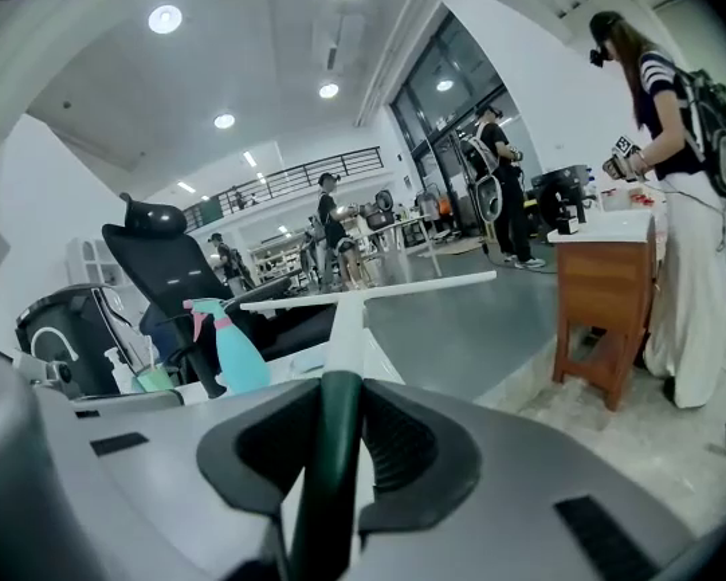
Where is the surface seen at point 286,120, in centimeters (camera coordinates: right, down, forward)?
(-212.4, -494.3, 452.5)

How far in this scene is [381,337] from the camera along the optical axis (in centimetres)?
151.7

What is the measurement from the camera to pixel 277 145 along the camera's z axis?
16.591 feet

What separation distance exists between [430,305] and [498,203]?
3.895 feet

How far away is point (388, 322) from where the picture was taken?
1714 mm

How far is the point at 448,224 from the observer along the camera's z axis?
489.0cm

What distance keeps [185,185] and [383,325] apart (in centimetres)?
747.1

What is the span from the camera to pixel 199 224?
197.90 inches

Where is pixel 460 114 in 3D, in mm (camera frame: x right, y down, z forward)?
(2003, -3414, 3035)

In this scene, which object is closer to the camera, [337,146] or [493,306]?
[493,306]

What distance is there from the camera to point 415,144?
4696mm

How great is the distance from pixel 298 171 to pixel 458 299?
5.844m

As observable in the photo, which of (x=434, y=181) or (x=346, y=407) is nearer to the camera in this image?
(x=346, y=407)

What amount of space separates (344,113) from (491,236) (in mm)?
5685

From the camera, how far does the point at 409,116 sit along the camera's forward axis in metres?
4.270

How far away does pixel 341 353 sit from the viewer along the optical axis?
10.6 centimetres

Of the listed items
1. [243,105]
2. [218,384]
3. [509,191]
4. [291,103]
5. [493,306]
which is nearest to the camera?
[218,384]

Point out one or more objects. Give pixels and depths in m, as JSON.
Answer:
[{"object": "dark green handle", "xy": [325, 462], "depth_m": 0.072}]
